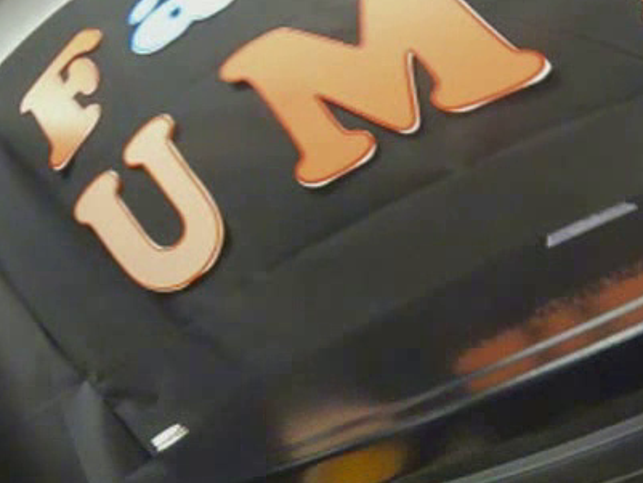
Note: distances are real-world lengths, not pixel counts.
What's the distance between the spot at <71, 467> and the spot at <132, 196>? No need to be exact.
They're about 569 mm apart.

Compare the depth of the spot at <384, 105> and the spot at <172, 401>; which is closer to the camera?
Pretty sure it's the spot at <384, 105>.

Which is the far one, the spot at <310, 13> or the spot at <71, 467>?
I'd go with the spot at <71, 467>.

